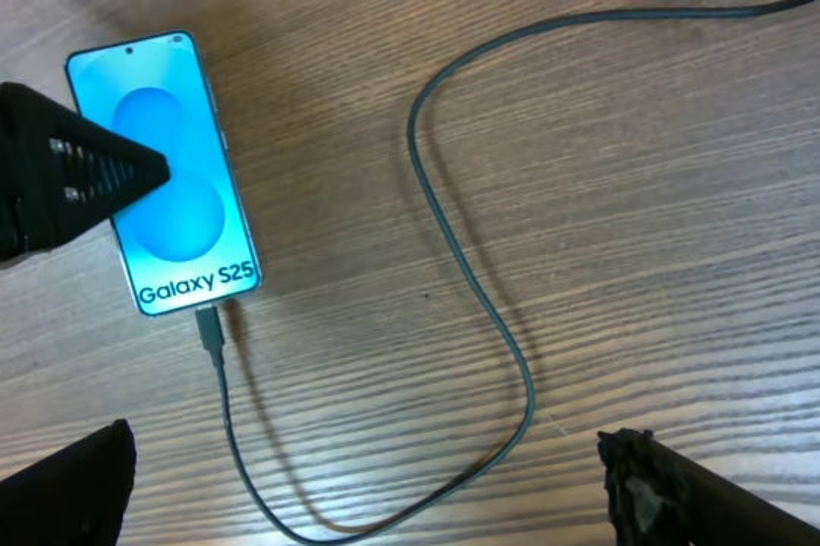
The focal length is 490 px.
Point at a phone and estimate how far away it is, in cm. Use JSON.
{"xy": [138, 82], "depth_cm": 26.4}
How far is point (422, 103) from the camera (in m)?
0.252
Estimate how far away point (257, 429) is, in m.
0.299
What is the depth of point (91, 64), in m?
0.259
